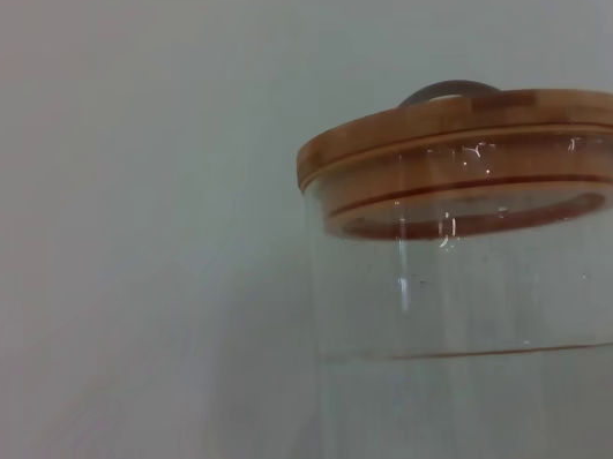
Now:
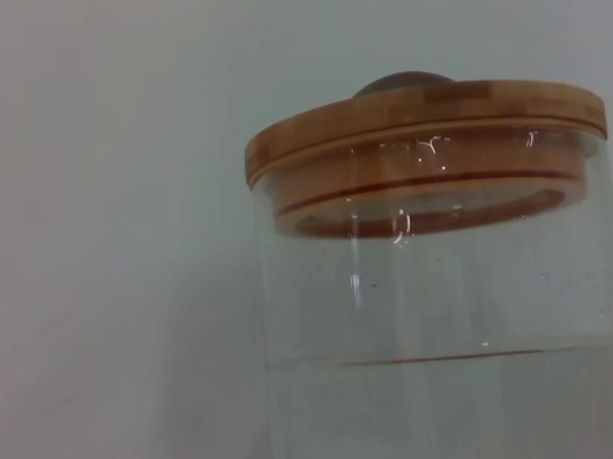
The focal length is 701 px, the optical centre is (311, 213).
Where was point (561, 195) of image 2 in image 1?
[602, 198]
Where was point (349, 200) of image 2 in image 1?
[397, 203]
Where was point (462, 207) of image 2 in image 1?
[506, 209]
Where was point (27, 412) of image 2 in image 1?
[88, 402]
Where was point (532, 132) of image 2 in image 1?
[574, 138]
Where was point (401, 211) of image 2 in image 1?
[446, 214]
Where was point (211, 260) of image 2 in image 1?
[259, 260]
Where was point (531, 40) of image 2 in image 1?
[569, 48]
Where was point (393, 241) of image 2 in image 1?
[439, 244]
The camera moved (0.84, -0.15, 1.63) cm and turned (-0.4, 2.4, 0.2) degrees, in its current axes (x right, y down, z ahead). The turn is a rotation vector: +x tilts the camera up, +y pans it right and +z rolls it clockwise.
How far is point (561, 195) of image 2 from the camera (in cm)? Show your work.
In image 1: (602, 198)
Lens distortion: small
With the camera's turn undone = (602, 198) rotated by (0.4, -2.4, -0.2) degrees = (568, 192)
Shift in x = 568 - 561 = 7 px, too small to triangulate
Estimated depth ≈ 26.8 cm
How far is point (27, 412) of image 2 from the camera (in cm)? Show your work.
In image 1: (88, 402)
Lens distortion: small
With the camera's turn undone = (88, 402) rotated by (0.4, -2.4, -0.2) degrees = (56, 400)
Shift in x = 56 - 27 = 29 px
Pixels from centre = 56 - 311 = -255 px
Depth = (focal length × move right - pixels from centre × move ahead) / shift = (701 × 0.84 - (-255) × 1.63) / 29 = (588.84 - (-415.65)) / 29 = 1004.49 / 29 = 34.6 cm
